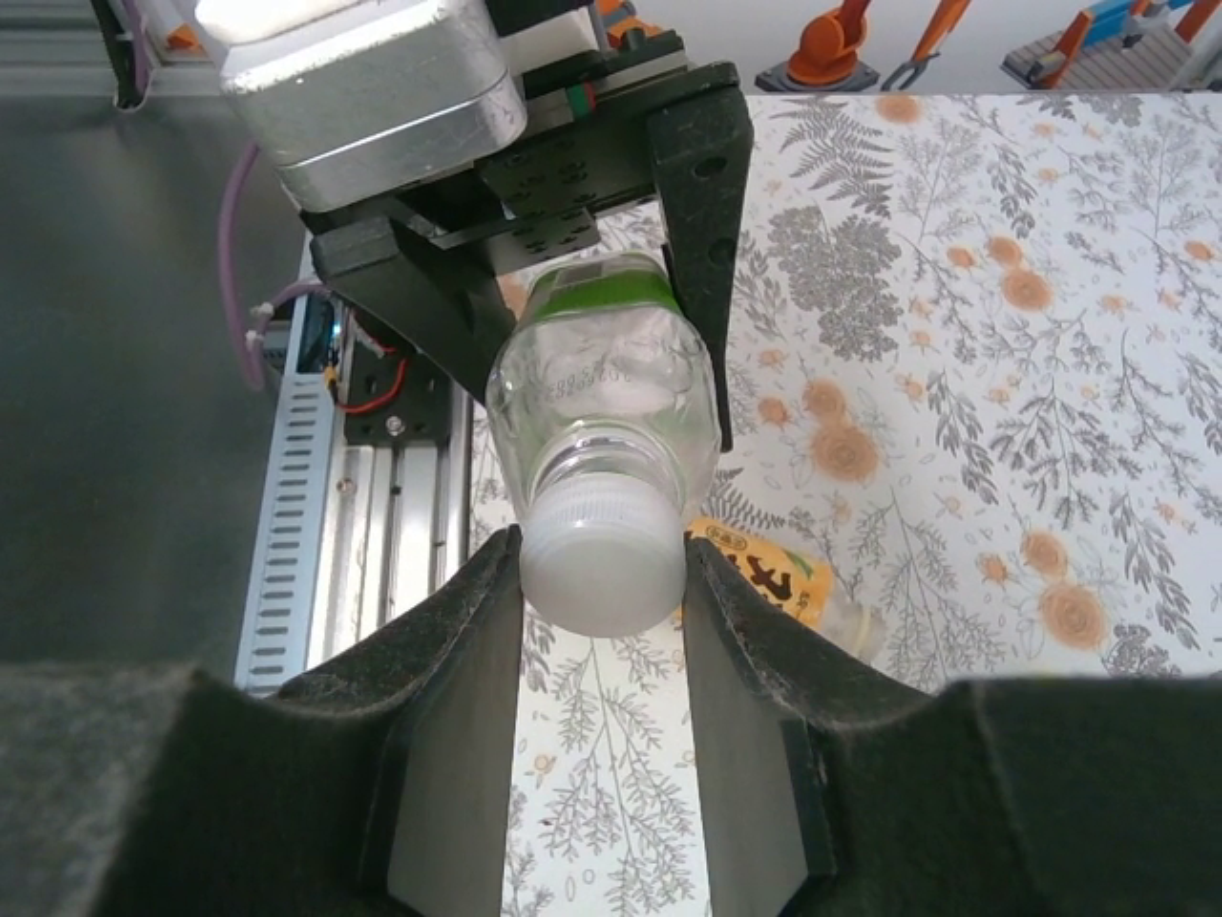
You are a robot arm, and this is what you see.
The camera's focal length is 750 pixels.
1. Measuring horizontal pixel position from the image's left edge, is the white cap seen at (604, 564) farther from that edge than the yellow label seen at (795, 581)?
no
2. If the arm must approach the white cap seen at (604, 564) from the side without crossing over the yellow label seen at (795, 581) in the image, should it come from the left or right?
left
